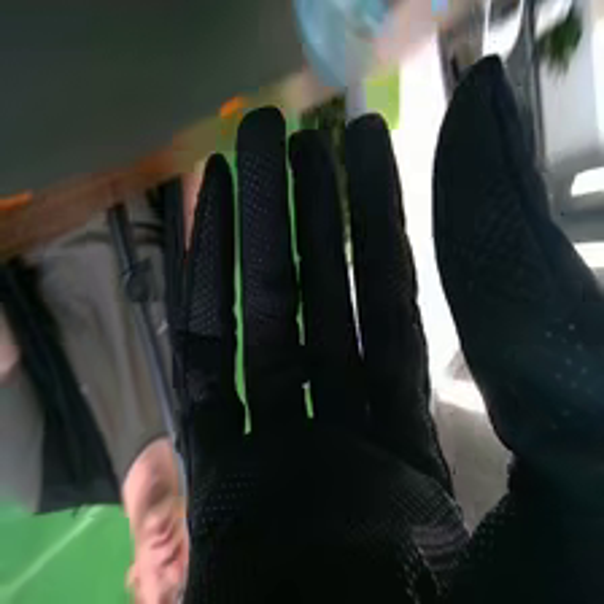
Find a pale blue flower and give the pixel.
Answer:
(338, 33)

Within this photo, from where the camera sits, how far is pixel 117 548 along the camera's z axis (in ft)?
3.815

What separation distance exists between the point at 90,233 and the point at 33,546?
2.751ft

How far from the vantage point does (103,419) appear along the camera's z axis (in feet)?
2.173

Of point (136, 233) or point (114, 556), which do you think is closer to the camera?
point (136, 233)

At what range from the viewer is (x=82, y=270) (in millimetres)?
617

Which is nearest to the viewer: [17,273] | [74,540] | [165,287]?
[17,273]

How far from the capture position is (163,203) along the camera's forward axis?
73.3cm

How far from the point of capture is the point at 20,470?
22.78 inches

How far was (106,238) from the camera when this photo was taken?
0.634m

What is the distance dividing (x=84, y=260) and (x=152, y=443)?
10.81 inches

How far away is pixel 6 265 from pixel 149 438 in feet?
1.076

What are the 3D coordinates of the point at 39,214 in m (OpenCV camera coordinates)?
(-0.212, -0.038, 0.241)

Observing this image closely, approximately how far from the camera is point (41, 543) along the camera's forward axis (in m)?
1.041

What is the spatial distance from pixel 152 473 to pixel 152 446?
35mm

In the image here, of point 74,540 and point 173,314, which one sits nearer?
point 173,314

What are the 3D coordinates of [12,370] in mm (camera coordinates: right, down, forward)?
(-541, 74, 559)

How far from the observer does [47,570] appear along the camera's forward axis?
1.049m
